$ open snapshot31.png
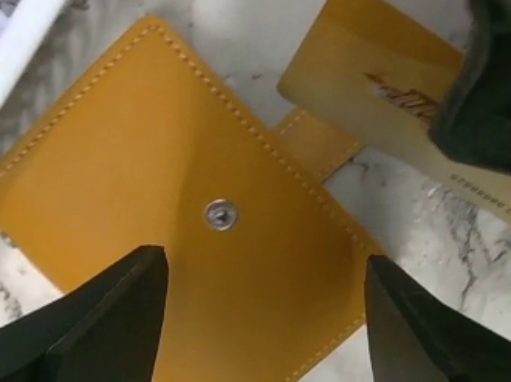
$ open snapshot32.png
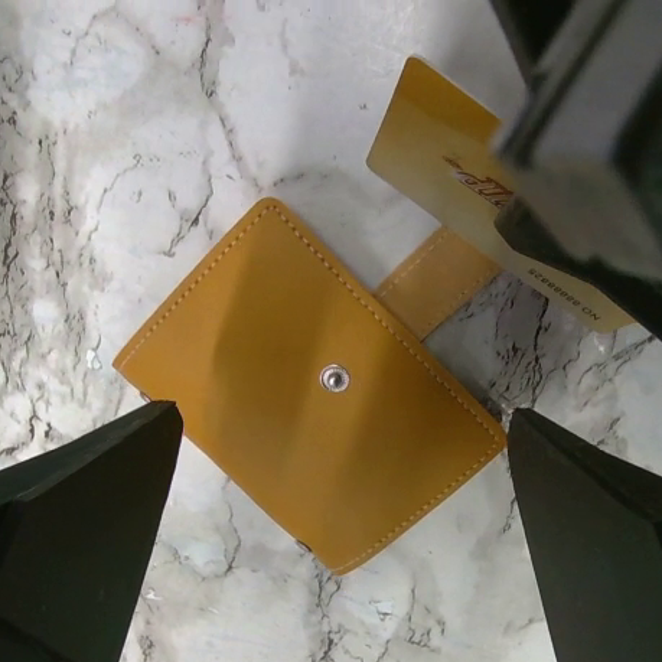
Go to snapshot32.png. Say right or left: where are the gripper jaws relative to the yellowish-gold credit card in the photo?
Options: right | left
left
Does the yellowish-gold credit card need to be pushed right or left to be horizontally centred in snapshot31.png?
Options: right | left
left
